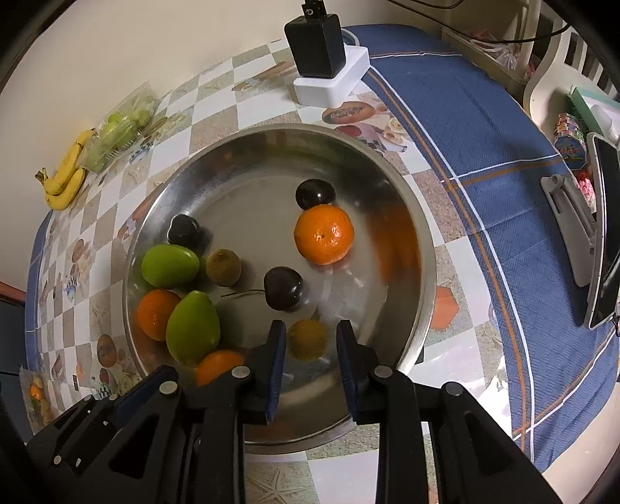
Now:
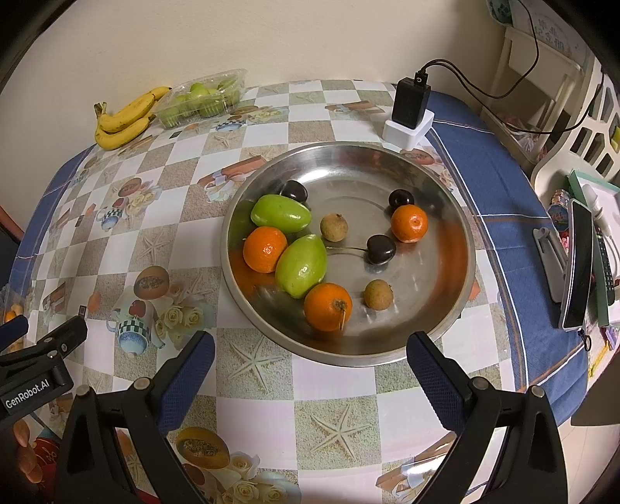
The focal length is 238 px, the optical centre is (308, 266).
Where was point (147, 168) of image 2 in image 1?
[85, 226]
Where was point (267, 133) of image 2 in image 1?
[170, 149]
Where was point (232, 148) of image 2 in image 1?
[140, 182]
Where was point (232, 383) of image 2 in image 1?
hidden
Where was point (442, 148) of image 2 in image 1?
[387, 89]
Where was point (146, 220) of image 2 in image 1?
[91, 285]
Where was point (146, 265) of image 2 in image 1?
[99, 334]
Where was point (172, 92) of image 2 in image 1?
[94, 133]
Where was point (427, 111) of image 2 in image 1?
[352, 48]
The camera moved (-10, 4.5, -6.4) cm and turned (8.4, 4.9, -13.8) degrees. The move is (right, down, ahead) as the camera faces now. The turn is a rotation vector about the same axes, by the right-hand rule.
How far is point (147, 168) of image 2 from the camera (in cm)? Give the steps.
In image 1: (85, 226)
Lens distortion: too large to triangulate
Estimated depth ≈ 30.8 cm
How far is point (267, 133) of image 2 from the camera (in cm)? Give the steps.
In image 1: (170, 149)
Lens distortion: too large to triangulate
Estimated depth ≈ 31.4 cm
